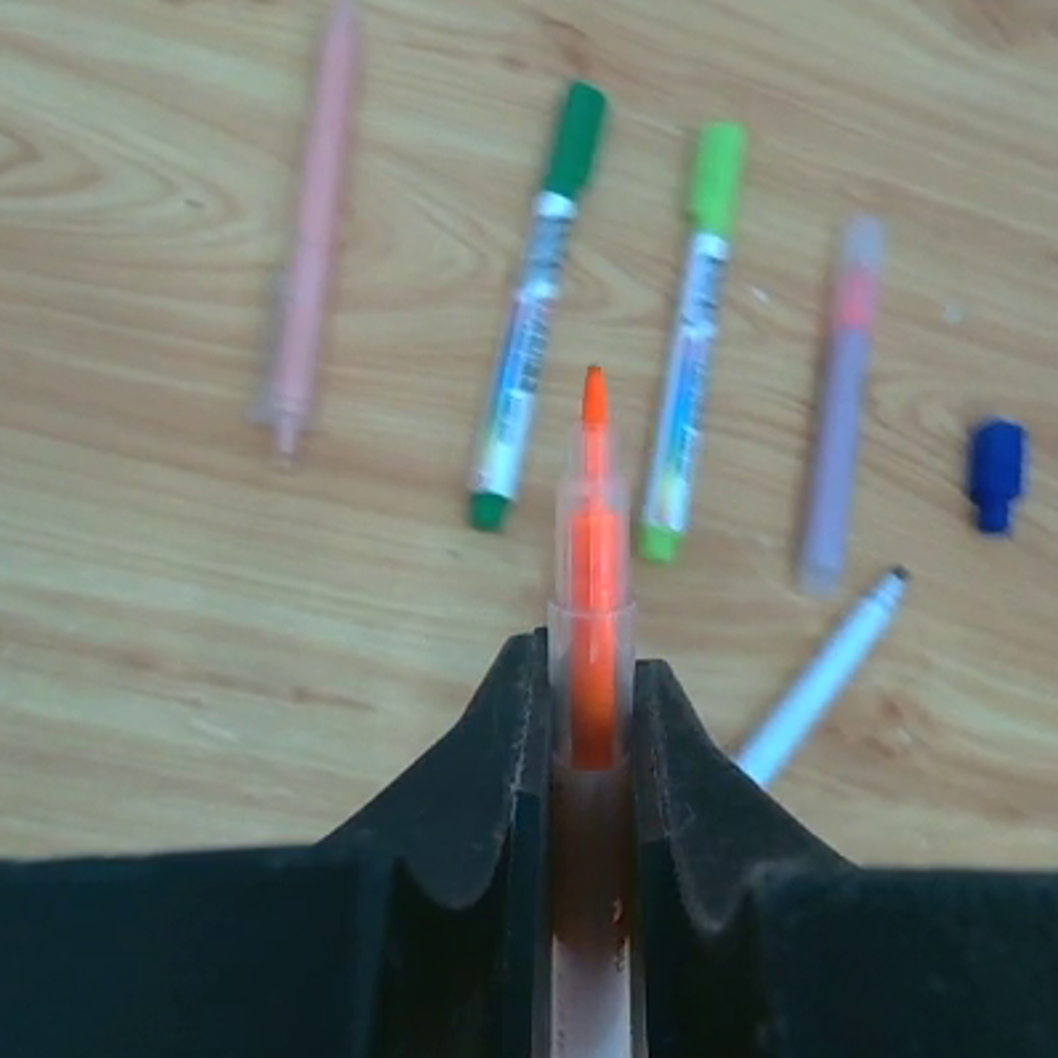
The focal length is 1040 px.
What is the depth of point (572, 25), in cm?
32.3
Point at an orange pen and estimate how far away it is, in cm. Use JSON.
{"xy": [594, 511], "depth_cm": 11.0}
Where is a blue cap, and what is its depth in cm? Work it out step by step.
Position in the image: (1000, 442)
Opposite edges: (993, 533), (999, 422)
Size in pixels = sqrt((999 - 993)^2 + (533 - 422)^2) = 111 px
Physical size: about 3.3 cm
Depth = focal length * physical size / size in pixels = 1040 * 3.3 / 111 = 30.9 cm
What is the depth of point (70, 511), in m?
0.245
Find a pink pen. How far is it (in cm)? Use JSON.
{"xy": [285, 405], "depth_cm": 25.7}
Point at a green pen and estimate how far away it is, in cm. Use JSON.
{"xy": [719, 166], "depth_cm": 30.7}
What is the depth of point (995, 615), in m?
0.297
